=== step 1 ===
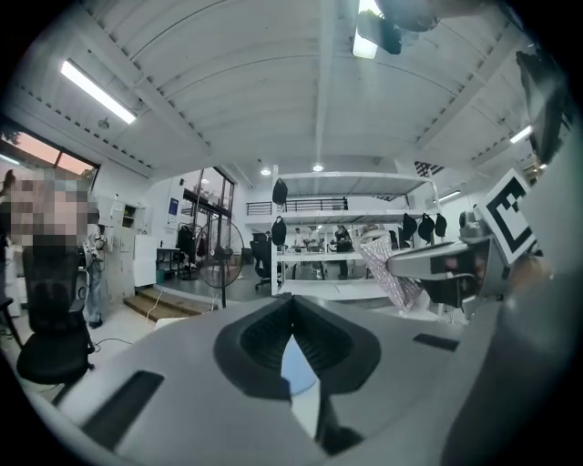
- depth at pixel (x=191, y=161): 2.14 m
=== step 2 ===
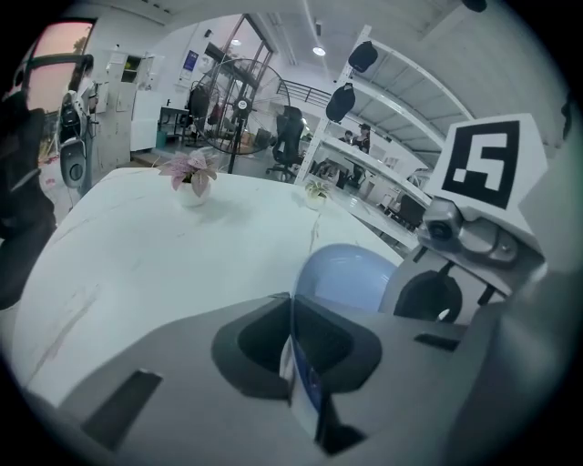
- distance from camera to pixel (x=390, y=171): 0.79 m
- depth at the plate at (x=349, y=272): 0.19 m
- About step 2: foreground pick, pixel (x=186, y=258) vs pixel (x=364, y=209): Pixel (x=186, y=258)
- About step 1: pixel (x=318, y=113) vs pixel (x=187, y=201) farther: Pixel (x=187, y=201)
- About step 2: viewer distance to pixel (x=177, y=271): 0.11 m
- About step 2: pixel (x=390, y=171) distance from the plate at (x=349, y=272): 0.97 m
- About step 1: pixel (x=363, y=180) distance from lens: 1.42 m
